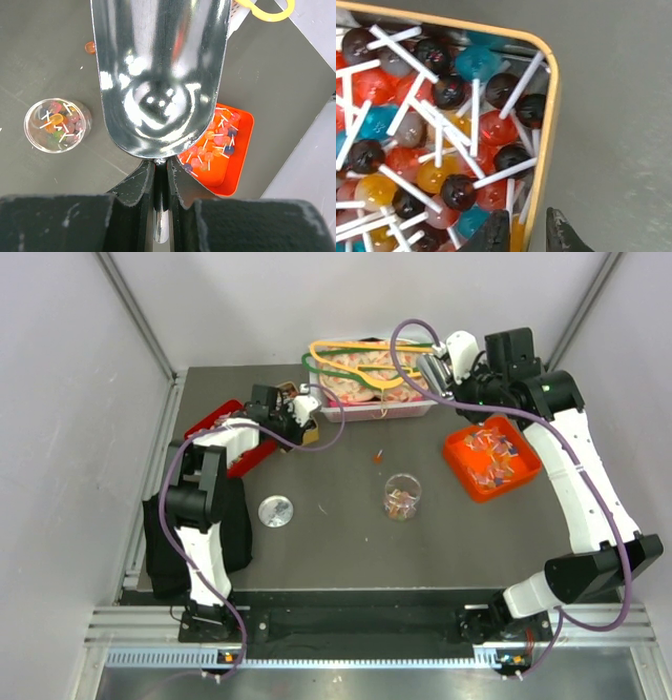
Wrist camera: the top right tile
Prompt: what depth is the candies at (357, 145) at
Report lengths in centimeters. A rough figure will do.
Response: around 15 cm

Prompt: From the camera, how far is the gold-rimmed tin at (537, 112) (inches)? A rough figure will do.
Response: around 6 in

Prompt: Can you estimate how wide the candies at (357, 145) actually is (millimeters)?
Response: around 13 mm

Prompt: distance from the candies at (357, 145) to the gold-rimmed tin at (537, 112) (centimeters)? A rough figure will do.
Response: around 6 cm

